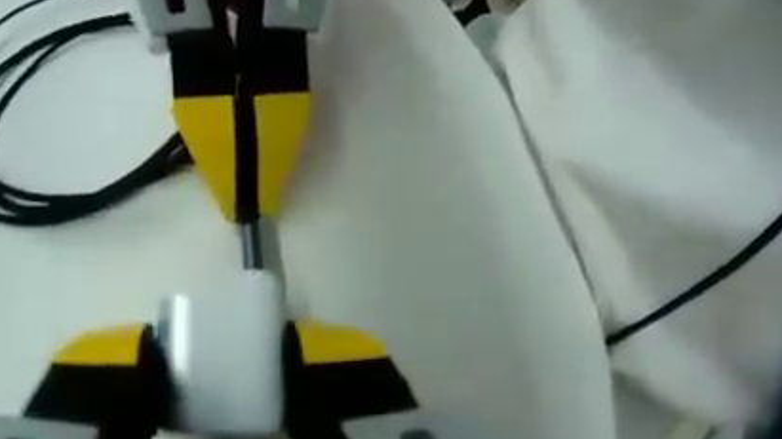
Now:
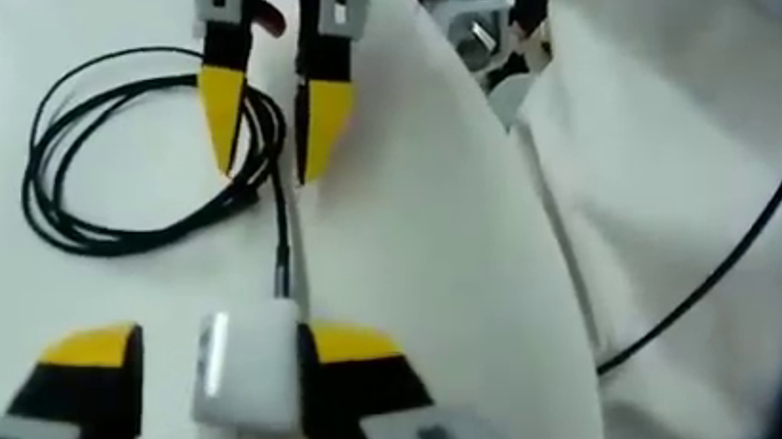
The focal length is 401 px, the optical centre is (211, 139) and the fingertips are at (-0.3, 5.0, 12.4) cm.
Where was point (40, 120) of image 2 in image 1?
out of view
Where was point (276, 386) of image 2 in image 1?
[256, 385]
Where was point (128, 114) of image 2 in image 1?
[58, 63]
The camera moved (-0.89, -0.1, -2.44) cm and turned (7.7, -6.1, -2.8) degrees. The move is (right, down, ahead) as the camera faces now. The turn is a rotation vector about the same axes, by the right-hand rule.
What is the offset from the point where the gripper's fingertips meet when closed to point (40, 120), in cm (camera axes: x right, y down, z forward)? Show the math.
In image 1: out of view, so can't triangulate
Estimated depth ~ 29.6 cm
Right of the camera ~ -13.5 cm
Down from the camera ~ -1.5 cm
From the fingertips = (right, down, depth) - fingertips = (-13.5, -1.5, 29.6) - (-0.3, 5.0, 12.4) = (-13.2, -6.5, 17.2) cm
Between the fingers? no
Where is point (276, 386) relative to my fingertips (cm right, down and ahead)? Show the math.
In image 1: (256, 385)
Lens distortion: large, but it mostly cancels out here
With the camera's turn undone = (256, 385) rotated by (-7.7, 6.1, 2.8) degrees = (292, 475)
Parallax in y = 475 - 386 = 89 px
Pixels from centre = 475 - 139 = 336 px
Depth = (focal length * move down - pixels from centre * move ahead) / parallax = (401 * (-0.1) - 336 * (-2.44)) / 89 = (-40.1 - (-819.84)) / 89 = 779.74 / 89 = 8.8 cm
Right of the camera ~ 1.7 cm
Down from the camera ~ 6.3 cm
From the fingertips = (right, down, depth) - fingertips = (1.7, 6.3, 8.8) - (-0.3, 5.0, 12.4) = (2.0, 1.3, -3.6) cm
Between the fingers? maybe
